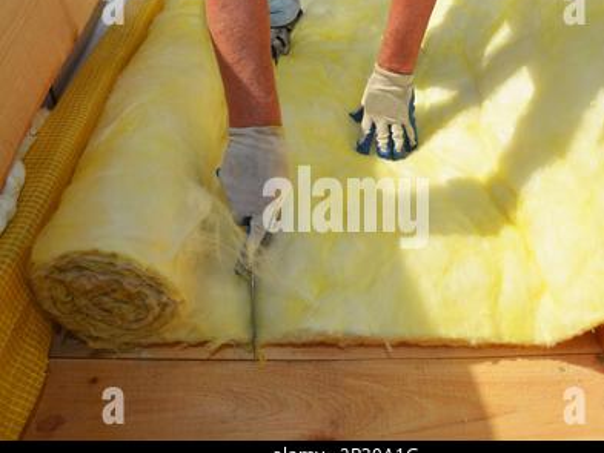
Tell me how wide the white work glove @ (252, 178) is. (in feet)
About 0.3 feet.
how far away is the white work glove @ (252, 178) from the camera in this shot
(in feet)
About 4.3 feet.
